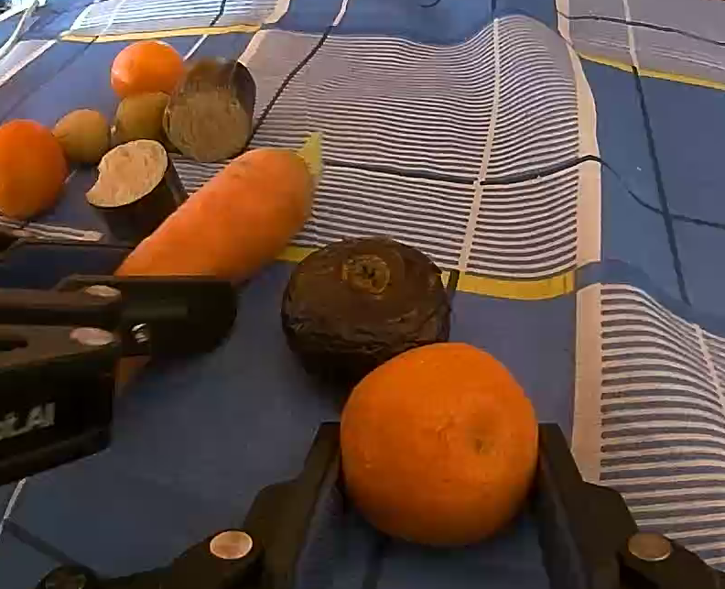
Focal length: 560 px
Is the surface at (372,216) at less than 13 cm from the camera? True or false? False.
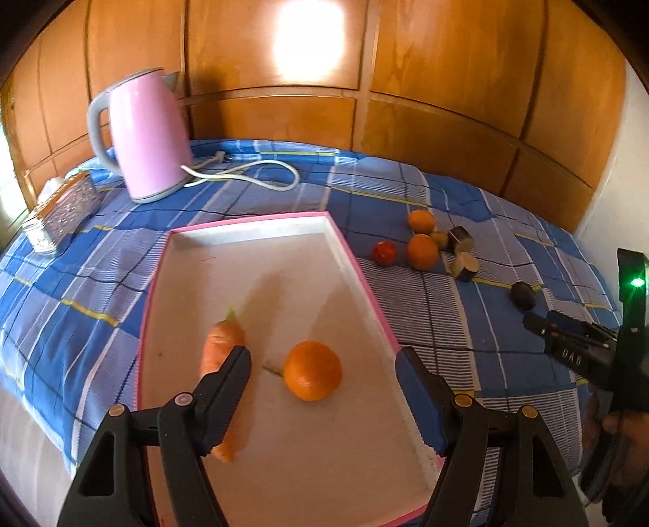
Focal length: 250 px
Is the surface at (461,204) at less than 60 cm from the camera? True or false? True.
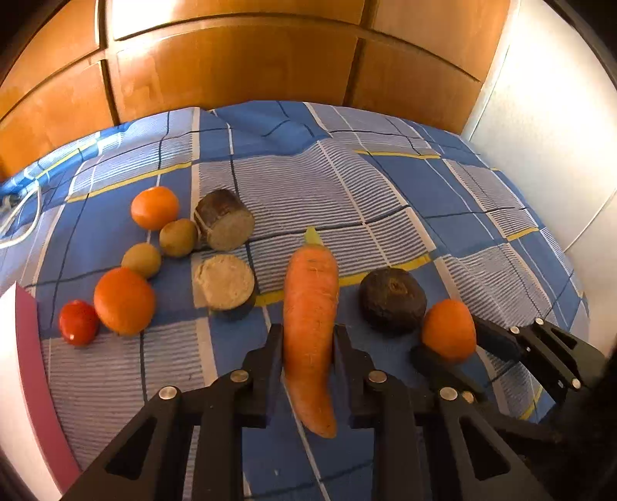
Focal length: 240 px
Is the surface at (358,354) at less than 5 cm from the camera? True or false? False.
